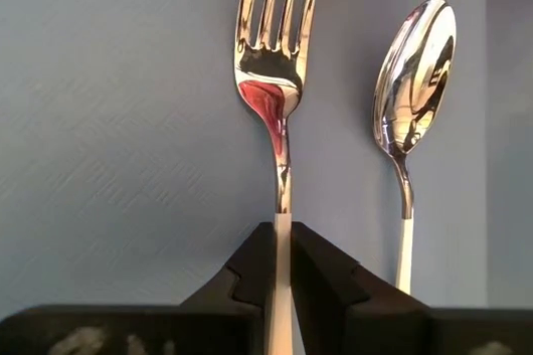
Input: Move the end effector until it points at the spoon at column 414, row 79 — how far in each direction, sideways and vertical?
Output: right by 40 mm and up by 50 mm
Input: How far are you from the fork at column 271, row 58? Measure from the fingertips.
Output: about 56 mm
